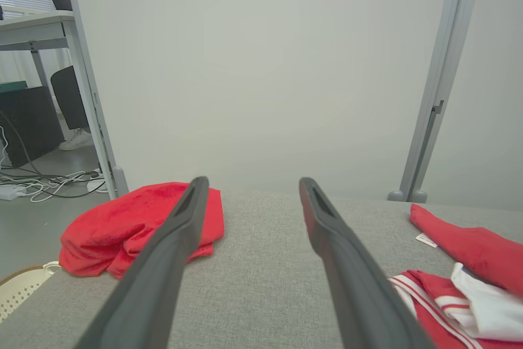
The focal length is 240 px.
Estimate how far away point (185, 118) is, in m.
0.742
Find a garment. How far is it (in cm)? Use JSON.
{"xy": [105, 238], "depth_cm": 26.8}
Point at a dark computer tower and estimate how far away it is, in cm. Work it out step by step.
Location: (25, 104)
Endpoints: (3, 92), (25, 163)
Size in pixels = √((25 − 3)² + (163 − 92)²) = 74 px
Physical size ≈ 45.5 cm
Depth = focal length × physical size ÷ size in pixels = 240 × 45.5 ÷ 74 = 147.6 cm
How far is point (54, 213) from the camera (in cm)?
102.5
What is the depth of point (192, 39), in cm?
64.0
